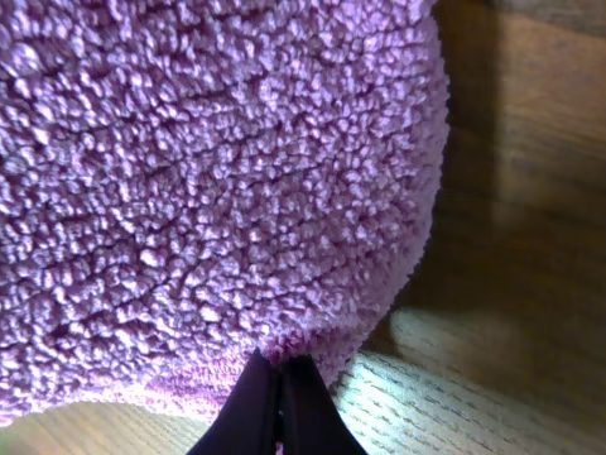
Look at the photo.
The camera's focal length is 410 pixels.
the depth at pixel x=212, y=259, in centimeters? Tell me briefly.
Along the camera's viewing axis, pixel x=212, y=259 is 7.7 cm out.

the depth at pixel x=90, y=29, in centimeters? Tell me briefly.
Along the camera's viewing axis, pixel x=90, y=29 is 6.2 cm out.

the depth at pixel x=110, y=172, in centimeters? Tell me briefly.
Along the camera's viewing axis, pixel x=110, y=172 is 7.0 cm out.

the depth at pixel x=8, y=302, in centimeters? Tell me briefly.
Along the camera's viewing axis, pixel x=8, y=302 is 7.1 cm out.

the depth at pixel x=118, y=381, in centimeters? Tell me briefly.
Along the camera's viewing axis, pixel x=118, y=381 is 8.3 cm out.

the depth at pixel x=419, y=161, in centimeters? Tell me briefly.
Along the camera's viewing axis, pixel x=419, y=161 is 7.8 cm out.

